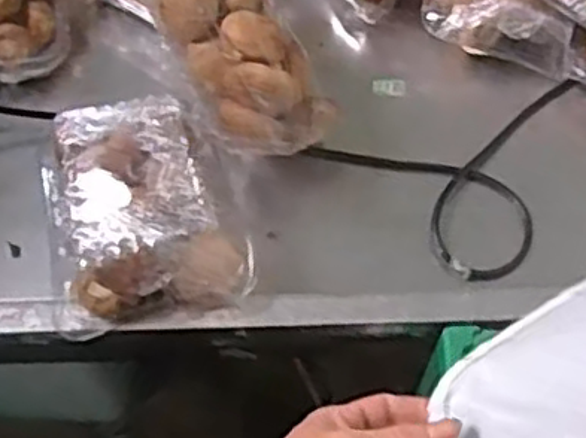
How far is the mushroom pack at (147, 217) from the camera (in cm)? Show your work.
Opposite edges: (147, 96), (147, 317)
True size ≈ 13.7 cm
Size in pixels = 317 - 96 = 221 px
Focal length ≈ 880 px
Depth = focal length · true size / size in pixels = 880 · 13.7 / 221 = 54.6 cm
